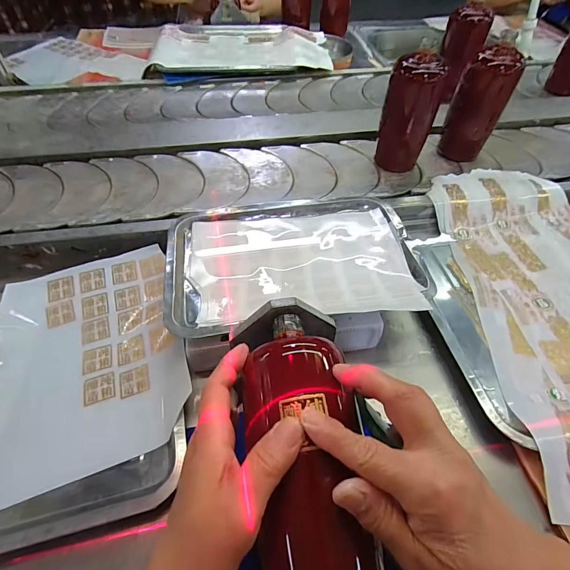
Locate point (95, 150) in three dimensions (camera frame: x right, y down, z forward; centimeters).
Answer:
(-33.1, -23.5, 61.1)

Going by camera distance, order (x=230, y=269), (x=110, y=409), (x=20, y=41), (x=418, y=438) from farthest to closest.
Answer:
(x=20, y=41) > (x=230, y=269) > (x=110, y=409) > (x=418, y=438)

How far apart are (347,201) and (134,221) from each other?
0.31 m

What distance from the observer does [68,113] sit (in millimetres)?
733

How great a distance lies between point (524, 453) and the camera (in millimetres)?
328

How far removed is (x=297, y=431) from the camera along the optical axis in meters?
0.21

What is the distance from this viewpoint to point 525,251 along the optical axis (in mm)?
516

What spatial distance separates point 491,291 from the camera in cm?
46.6

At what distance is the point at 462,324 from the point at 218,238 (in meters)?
0.33

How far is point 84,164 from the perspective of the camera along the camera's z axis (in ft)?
1.97

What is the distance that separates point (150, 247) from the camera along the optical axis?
0.49 m

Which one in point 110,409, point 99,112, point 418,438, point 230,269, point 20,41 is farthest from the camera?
point 20,41

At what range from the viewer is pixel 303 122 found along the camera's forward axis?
0.73m

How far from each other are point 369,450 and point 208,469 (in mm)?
93

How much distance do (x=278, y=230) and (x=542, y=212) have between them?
17.16 inches

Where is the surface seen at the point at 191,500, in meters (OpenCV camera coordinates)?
(-0.051, 0.118, 0.191)

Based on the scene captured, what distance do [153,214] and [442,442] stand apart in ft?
1.57

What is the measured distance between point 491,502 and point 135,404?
31.8 centimetres

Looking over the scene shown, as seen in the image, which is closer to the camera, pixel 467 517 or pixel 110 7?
pixel 467 517

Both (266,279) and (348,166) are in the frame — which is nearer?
(266,279)

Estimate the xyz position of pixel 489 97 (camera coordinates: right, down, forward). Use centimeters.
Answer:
(32.9, -30.2, 56.3)

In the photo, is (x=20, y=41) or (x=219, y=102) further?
(x=20, y=41)

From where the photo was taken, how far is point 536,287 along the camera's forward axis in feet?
1.55
